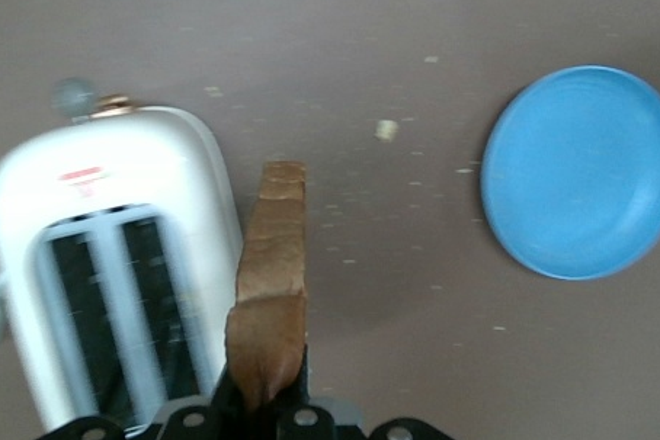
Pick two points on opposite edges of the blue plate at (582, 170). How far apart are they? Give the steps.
True size ≈ 19.9 cm
Edges: (549, 275), (618, 70)
Size in the image = sqrt((618 - 549)^2 + (275 - 70)^2) = 216 px
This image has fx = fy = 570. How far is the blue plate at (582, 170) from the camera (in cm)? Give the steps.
Depth = focal length * true size / size in the image = 570 * 19.9 / 216 = 52.5 cm
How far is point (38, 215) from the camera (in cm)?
31.6
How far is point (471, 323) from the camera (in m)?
0.540
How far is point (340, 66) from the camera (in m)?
0.496
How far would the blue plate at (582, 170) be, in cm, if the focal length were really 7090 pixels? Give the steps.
Depth = focal length * true size / size in the image = 7090 * 19.9 / 216 = 653.2 cm
